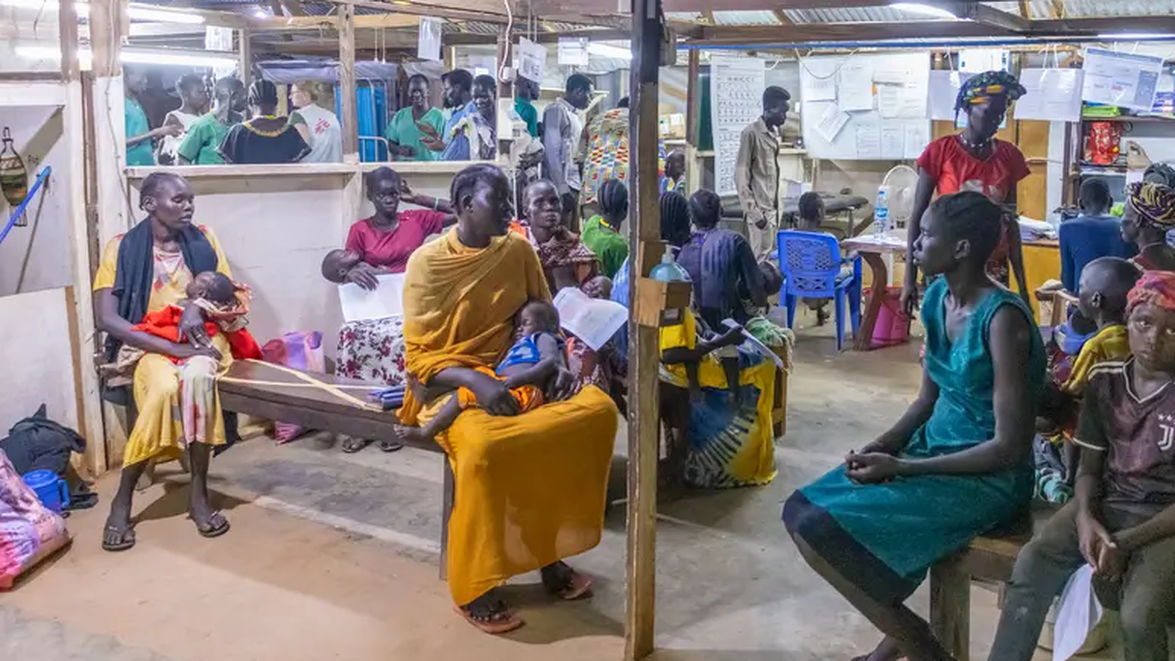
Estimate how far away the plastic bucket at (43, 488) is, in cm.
419.5
